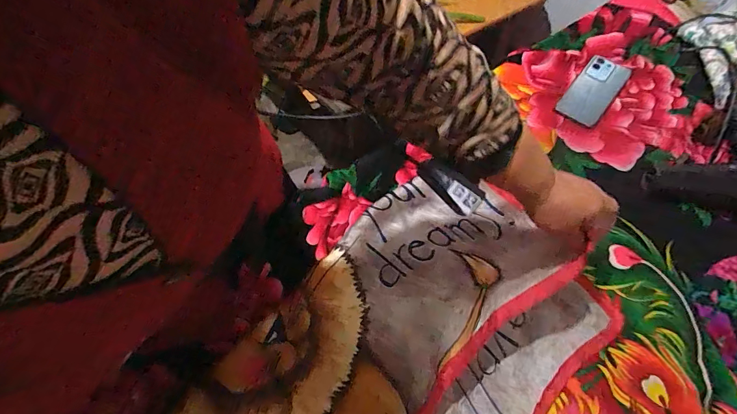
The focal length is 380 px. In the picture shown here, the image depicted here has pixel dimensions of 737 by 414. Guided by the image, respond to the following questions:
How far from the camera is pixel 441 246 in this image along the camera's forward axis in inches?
23.75

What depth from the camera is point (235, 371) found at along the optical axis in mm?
522

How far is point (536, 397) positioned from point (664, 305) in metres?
0.240

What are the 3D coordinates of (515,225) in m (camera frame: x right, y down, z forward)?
(0.220, 0.028, 0.576)

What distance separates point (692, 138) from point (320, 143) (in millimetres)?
1063

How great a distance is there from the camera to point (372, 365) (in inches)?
21.36

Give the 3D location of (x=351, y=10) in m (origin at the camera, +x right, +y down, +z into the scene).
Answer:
(-0.010, -0.119, 0.232)

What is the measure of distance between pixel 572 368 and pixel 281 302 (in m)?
0.430

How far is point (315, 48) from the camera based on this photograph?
0.789ft

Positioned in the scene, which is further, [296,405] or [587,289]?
[587,289]

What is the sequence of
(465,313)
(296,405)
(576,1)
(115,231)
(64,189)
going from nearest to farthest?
(64,189), (115,231), (296,405), (465,313), (576,1)

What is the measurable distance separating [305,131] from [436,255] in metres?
0.958

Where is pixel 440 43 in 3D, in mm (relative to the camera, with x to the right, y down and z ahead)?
(58, -130, 305)

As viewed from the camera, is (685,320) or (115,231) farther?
(685,320)

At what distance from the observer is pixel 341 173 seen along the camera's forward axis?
0.672 meters

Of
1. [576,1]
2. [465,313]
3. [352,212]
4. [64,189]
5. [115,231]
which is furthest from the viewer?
[576,1]

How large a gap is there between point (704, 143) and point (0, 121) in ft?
2.903

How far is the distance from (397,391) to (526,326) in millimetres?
207

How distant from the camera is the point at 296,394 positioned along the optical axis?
51.4cm

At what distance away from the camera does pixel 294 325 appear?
1.854 feet

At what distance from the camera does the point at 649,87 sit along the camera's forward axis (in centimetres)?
72.0

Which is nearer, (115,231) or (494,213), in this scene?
(115,231)

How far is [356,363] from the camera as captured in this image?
544mm
